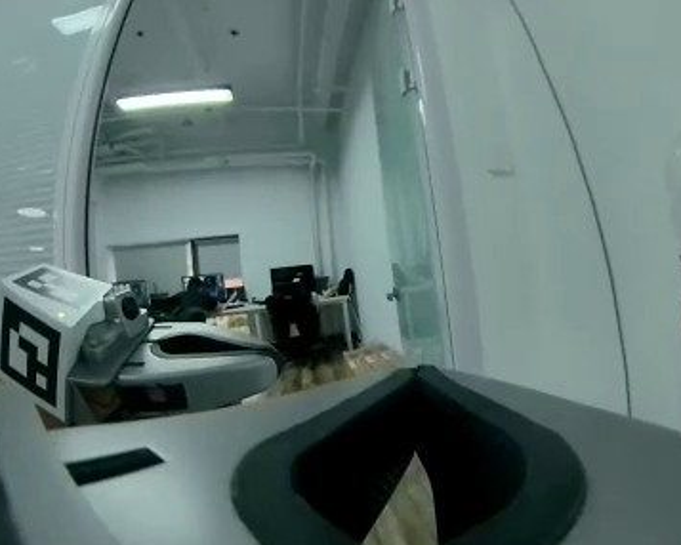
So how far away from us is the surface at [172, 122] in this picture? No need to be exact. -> Around 3.4 metres.
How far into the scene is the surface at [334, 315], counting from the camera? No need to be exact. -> Around 4.2 metres.
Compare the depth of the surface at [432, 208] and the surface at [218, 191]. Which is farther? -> The surface at [218, 191].
